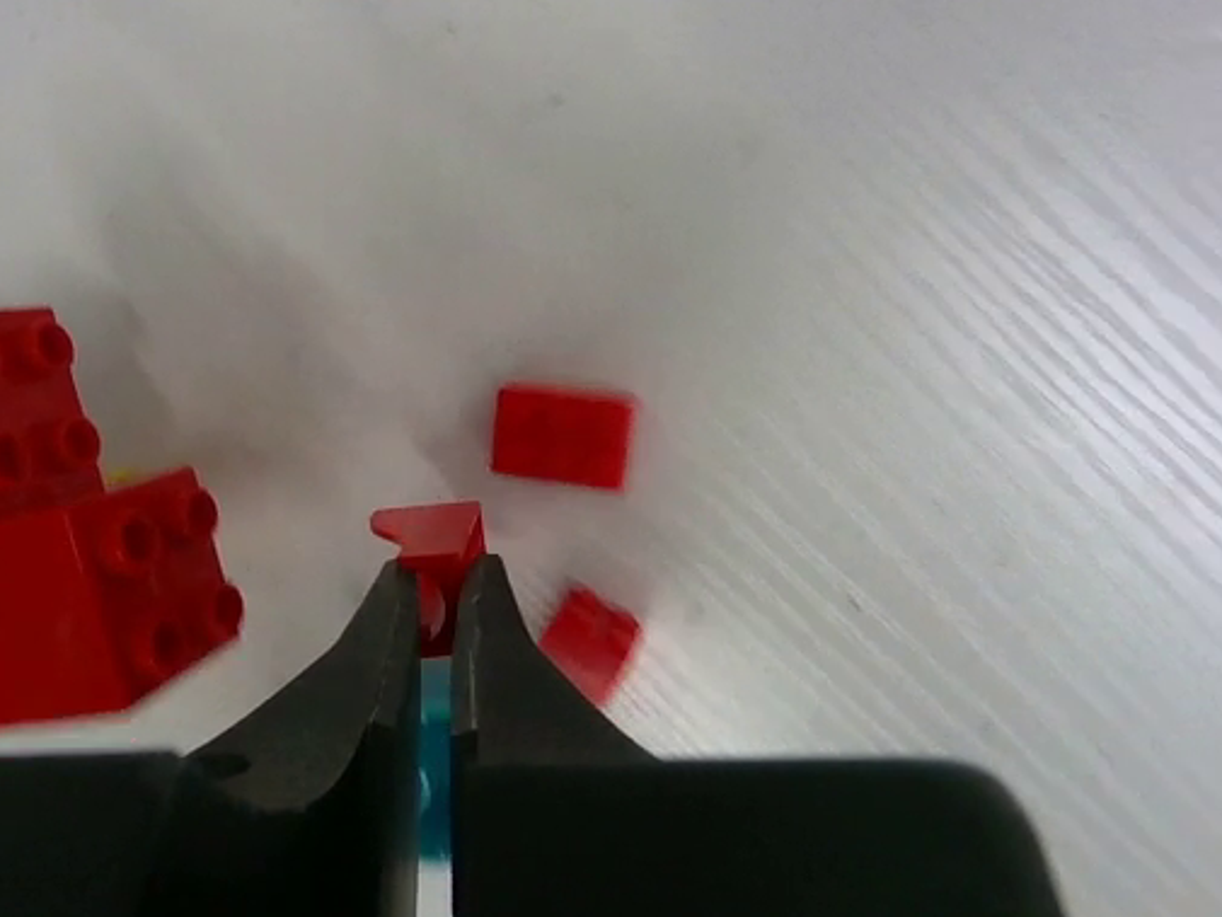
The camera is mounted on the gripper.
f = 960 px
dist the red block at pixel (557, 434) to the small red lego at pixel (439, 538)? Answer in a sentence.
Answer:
As the crow flies, the red block at pixel (557, 434) to the small red lego at pixel (439, 538) is 3 cm.
